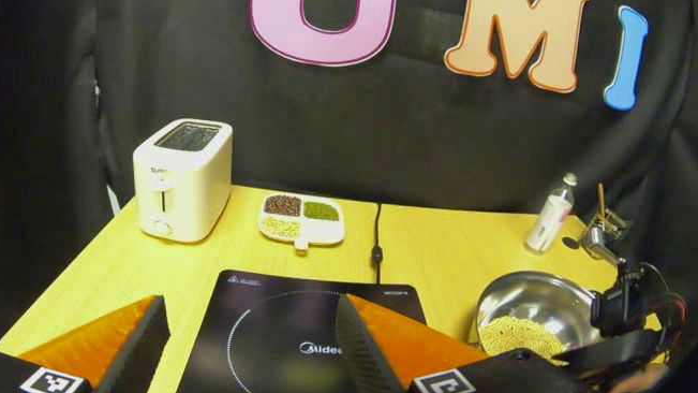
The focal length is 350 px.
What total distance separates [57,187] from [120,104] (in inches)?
10.91

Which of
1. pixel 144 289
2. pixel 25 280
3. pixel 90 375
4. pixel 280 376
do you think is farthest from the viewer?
pixel 25 280

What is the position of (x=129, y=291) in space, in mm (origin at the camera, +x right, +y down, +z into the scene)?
(-281, 158, 379)

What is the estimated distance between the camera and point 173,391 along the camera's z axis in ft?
0.896

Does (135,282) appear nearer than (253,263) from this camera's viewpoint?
Yes

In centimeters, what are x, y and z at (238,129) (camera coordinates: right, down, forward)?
(-22.7, -15.7, 67.2)

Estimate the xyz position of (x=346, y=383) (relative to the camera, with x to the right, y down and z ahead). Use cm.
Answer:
(1.3, 21.7, 30.6)

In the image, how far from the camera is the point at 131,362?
8.6 centimetres

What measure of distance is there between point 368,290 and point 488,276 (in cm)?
28.0

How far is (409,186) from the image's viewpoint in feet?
2.463

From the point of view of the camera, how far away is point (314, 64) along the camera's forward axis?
23.97 inches

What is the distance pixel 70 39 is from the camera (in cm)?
48.1

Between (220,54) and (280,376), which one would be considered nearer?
(280,376)

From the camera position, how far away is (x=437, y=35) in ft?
1.886

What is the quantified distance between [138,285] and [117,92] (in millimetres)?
514

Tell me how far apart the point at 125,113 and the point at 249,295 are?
569 mm

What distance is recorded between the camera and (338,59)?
0.603 metres

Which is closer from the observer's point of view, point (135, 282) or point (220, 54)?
point (135, 282)

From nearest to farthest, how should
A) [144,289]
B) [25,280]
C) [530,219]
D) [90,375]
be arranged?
[90,375], [144,289], [25,280], [530,219]

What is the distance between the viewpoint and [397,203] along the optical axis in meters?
0.774

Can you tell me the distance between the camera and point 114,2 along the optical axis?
50.1 cm

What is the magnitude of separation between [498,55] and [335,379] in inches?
25.70

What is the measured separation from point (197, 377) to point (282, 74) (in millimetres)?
588
